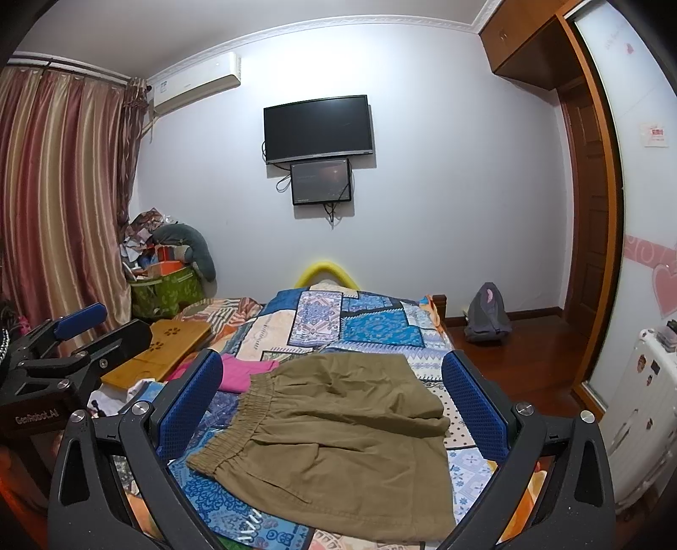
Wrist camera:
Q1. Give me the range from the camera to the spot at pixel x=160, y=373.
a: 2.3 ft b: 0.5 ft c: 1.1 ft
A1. a: 2.3 ft

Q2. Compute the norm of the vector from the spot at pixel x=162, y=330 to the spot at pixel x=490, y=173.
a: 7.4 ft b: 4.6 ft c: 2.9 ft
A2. a: 7.4 ft

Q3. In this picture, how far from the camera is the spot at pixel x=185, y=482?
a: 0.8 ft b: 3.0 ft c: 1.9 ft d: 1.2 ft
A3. a: 0.8 ft

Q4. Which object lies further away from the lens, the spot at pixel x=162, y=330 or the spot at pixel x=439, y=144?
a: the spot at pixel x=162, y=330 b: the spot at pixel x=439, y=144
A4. b: the spot at pixel x=439, y=144

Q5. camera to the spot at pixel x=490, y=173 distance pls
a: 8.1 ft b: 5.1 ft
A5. b: 5.1 ft

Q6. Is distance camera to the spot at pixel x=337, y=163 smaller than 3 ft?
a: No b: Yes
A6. a: No

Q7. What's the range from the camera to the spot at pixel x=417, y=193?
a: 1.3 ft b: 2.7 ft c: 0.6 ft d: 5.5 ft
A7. d: 5.5 ft

